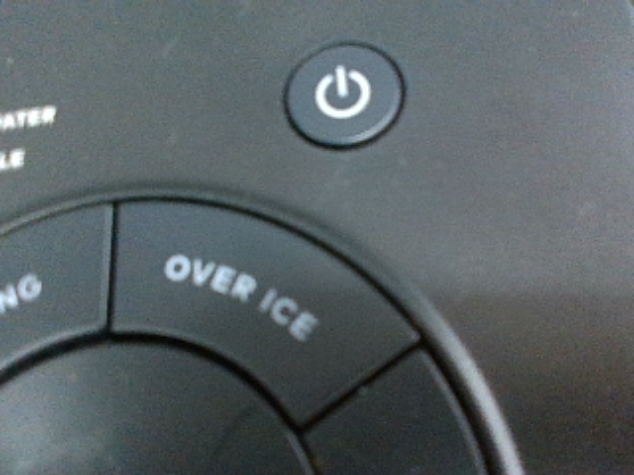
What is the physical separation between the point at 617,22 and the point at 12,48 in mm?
66

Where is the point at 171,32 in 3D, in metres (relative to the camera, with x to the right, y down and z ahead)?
(-0.017, -0.023, 0.068)

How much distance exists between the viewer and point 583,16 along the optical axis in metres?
0.062

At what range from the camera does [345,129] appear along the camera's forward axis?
6.1 centimetres

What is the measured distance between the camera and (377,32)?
0.212 ft

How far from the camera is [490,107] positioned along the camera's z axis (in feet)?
0.197

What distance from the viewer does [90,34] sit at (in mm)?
70

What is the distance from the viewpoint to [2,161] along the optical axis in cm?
6.6

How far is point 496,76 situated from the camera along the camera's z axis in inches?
2.41

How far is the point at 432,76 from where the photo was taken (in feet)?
0.203

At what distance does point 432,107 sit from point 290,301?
0.024 metres

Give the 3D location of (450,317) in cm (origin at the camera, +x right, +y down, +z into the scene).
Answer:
(1.1, 0.7, 5.4)

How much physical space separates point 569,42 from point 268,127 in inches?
1.24

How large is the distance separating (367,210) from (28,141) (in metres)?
0.038

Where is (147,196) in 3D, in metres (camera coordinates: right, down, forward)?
(-0.018, -0.004, 0.061)

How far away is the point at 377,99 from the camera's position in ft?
0.203

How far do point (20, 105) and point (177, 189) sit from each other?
22mm

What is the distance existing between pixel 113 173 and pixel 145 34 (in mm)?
17
